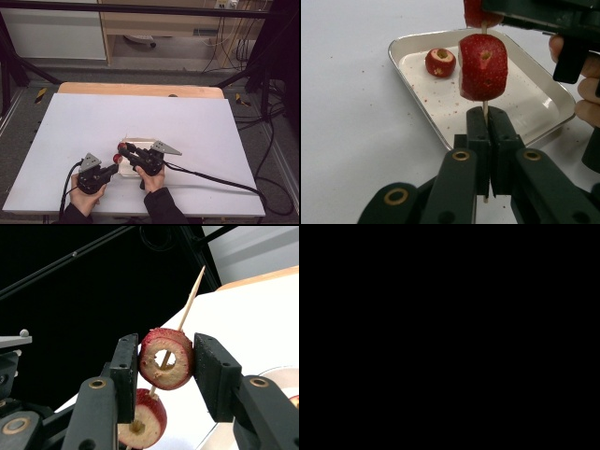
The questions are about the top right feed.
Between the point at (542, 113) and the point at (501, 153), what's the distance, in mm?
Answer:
151 millimetres
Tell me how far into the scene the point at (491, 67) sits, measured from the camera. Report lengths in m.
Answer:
0.075 metres
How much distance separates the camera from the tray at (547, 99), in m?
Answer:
0.214 metres
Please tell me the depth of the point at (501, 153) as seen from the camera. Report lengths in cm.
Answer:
6.9 centimetres
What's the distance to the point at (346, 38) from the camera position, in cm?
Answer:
21.2 centimetres
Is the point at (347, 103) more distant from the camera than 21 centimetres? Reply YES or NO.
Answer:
NO
